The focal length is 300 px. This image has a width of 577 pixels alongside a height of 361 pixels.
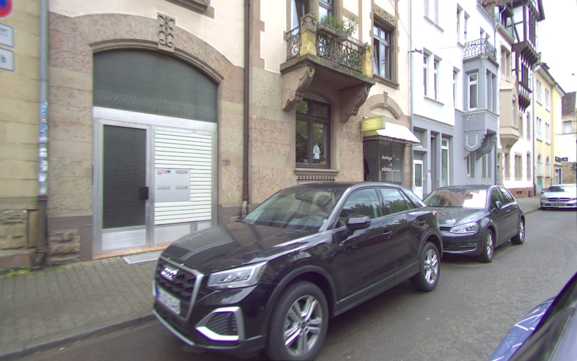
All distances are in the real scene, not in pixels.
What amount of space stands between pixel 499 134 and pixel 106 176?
1968 centimetres

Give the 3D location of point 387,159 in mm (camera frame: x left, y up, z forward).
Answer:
(-4519, 741, 13134)

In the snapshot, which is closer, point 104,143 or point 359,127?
point 104,143

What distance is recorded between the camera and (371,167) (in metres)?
13.7

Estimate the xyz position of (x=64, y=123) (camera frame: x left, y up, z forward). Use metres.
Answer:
(3.66, 0.86, 4.97)

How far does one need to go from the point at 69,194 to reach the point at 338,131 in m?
6.92

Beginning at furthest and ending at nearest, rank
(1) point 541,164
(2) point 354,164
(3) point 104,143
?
(1) point 541,164
(2) point 354,164
(3) point 104,143

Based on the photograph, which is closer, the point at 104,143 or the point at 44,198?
the point at 44,198

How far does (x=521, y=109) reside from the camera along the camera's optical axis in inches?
969

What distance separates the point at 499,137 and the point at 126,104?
23524mm

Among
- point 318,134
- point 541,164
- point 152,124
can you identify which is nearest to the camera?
point 152,124

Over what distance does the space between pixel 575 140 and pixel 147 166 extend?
64.7 meters

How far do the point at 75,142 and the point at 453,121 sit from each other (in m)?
16.3

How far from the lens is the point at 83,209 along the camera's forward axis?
5133 millimetres

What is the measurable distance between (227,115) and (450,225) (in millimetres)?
5191

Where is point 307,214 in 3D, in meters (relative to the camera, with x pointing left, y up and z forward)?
(-0.36, -0.56, 4.68)

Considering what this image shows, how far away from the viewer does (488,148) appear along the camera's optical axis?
57.4ft

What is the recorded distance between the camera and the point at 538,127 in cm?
2883

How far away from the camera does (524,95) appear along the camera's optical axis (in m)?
23.8

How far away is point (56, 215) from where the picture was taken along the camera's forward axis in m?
4.85

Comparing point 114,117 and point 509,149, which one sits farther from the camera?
point 509,149

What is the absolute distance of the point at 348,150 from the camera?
9.45 metres

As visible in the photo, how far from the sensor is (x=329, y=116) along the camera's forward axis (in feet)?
30.3
